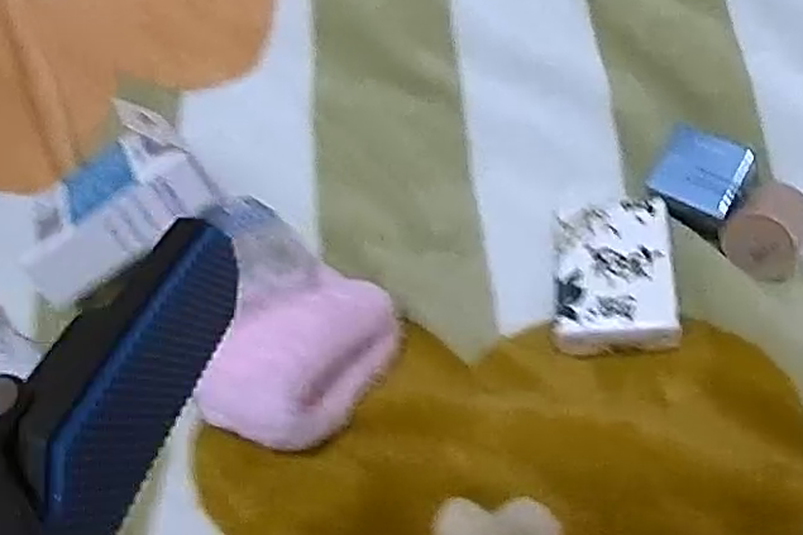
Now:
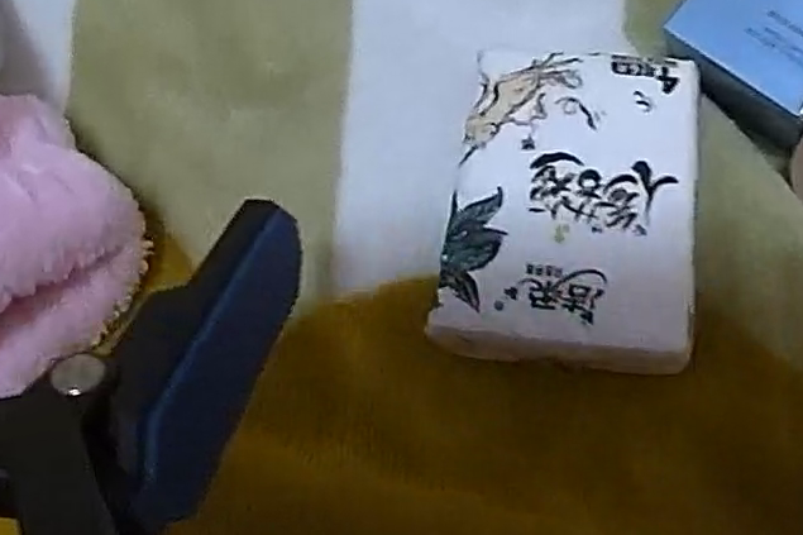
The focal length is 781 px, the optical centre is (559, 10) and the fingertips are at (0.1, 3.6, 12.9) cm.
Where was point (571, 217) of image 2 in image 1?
[615, 276]
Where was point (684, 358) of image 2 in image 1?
[678, 339]
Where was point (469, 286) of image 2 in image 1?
[573, 313]
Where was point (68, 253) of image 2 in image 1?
[372, 328]
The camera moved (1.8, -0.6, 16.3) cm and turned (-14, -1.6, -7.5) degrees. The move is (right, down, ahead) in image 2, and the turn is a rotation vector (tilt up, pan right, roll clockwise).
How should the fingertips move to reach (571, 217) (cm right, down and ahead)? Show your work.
Match in image 1: (615, 276)
Lens distortion: too large to triangulate
Depth by eye: about 13.9 cm
Right of the camera = (x - centre x) * depth / focal length = (571 - 559) * 13.9 / 781 = 0.2 cm
Down from the camera = (y - centre y) * depth / focal length = (217 - 10) * 13.9 / 781 = 3.7 cm
From the fingertips = (right, down, depth) - fingertips = (0.2, 3.7, 13.9) - (0.1, 3.6, 12.9) = (0.1, 0.1, 1.0) cm
Between the fingers? maybe
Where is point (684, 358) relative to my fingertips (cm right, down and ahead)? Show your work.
Match in image 1: (678, 339)
Lens distortion: noticeable, but triangulation still works here
Without the rotation = (678, 339) rotated by (14, 1.6, 7.5) degrees = (662, 146)
Shift in y = 146 - 358 = -212 px
Pixels from centre = 146 - 10 = 136 px
Depth = (focal length * move down - pixels from centre * move ahead) / shift = (781 * (-0.6) - 136 * 16.3) / (-212) = (-468.6 - 2216.8) / (-212) = -2685.4 / (-212) = 12.7 cm
Right of the camera: about 2.2 cm
Down from the camera: about 6.1 cm
From the fingertips = (right, down, depth) - fingertips = (2.2, 6.1, 12.7) - (0.1, 3.6, 12.9) = (2.1, 2.5, -0.2) cm
Between the fingers? no
